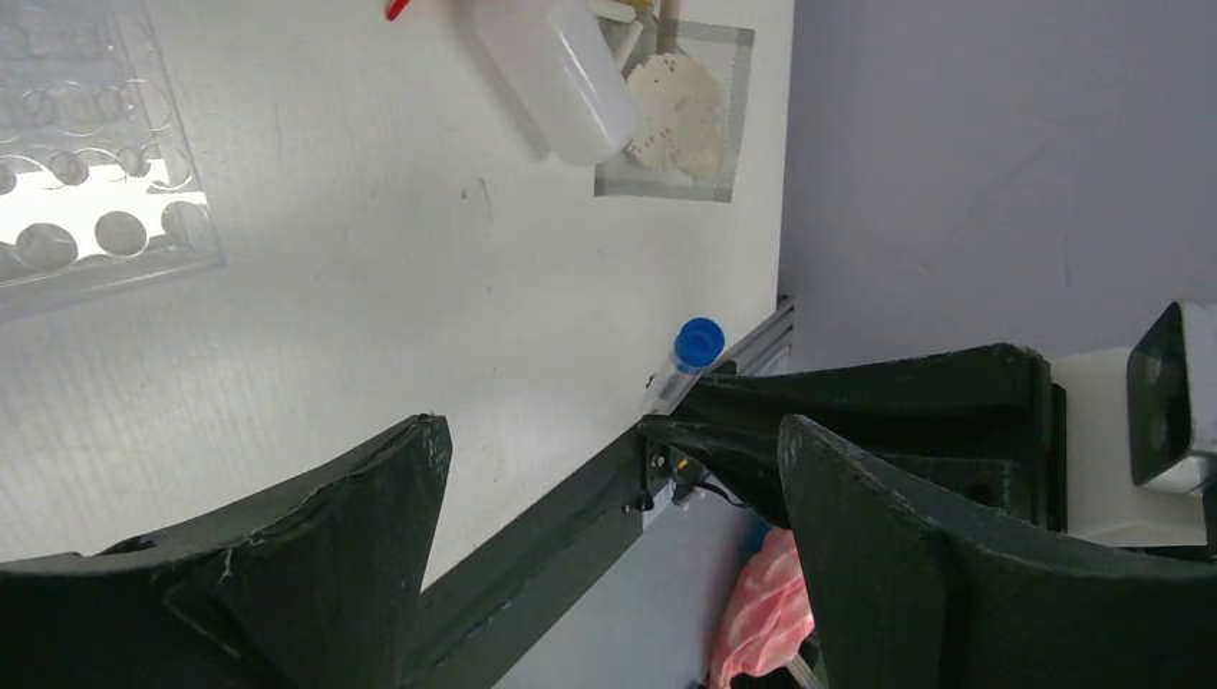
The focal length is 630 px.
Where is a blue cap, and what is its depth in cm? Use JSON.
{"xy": [699, 340], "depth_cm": 17.6}
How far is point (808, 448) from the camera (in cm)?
12.5
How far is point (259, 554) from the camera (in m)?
0.07
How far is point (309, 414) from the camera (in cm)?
29.9
